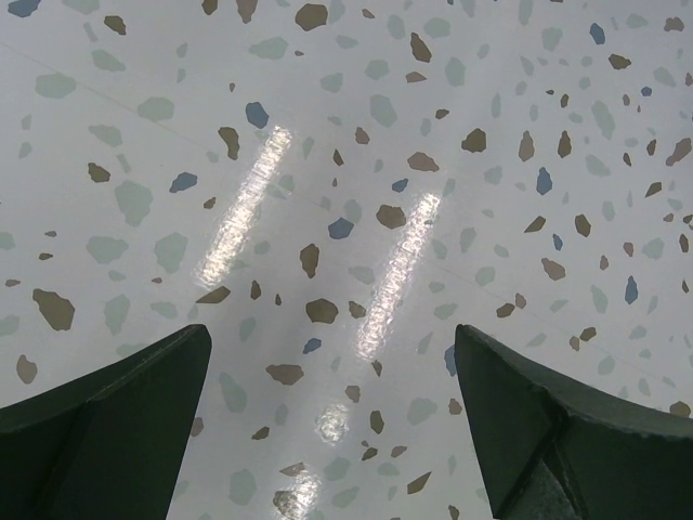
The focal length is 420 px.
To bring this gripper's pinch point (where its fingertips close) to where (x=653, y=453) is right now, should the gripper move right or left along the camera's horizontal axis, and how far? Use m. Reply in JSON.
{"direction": "right", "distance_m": 0.046}

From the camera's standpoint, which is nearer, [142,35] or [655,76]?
[142,35]

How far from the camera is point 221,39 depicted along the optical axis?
240 millimetres

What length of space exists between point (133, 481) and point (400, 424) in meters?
0.184

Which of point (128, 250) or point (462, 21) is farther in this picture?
point (462, 21)

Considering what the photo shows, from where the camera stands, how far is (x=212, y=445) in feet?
0.752

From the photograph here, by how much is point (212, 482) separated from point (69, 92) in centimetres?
22.2

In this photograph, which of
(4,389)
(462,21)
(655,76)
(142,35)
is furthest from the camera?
(655,76)

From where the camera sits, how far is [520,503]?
9.2 centimetres

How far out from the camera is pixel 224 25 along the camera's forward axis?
24.1cm

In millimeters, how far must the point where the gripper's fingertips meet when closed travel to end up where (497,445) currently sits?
65

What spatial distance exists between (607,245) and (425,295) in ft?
0.473

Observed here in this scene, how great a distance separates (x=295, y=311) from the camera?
24.3 centimetres

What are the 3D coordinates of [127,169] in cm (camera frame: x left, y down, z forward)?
(12.2, -5.0, 22.5)

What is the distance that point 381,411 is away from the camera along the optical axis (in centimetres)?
25.3

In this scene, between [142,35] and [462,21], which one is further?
[462,21]

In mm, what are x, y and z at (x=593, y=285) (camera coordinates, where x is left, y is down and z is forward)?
(-168, 15, 292)

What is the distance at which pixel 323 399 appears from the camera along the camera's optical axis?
0.245 meters

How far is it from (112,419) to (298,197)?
17.6 cm

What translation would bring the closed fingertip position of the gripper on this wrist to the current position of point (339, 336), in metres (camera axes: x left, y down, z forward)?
(0.000, 0.018, 0.100)

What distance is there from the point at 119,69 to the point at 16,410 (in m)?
0.210

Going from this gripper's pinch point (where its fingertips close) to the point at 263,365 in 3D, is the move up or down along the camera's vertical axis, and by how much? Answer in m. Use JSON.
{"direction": "down", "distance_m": 0.033}

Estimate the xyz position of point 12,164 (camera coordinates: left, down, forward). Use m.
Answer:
(0.174, -0.051, 0.213)

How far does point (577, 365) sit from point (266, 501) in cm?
21.8

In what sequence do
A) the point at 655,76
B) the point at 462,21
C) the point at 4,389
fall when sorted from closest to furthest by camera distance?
the point at 4,389
the point at 462,21
the point at 655,76

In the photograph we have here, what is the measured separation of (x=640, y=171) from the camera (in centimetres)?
30.7

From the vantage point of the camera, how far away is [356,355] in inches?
9.86
